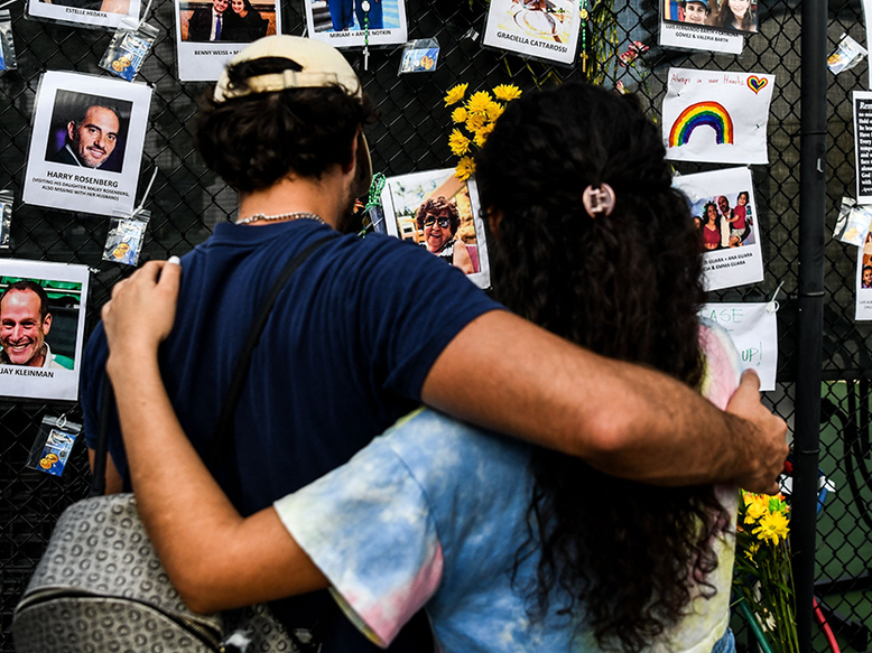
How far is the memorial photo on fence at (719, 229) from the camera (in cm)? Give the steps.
Edges: (711, 170), (730, 287)
True size ~ 35.7 cm
Apparent size = sqrt((730 - 711)**2 + (287 - 170)**2) = 119 px
Focal length ~ 750 px
Distance = focal length * true size / apparent size = 750 * 35.7 / 119 = 225.0 cm
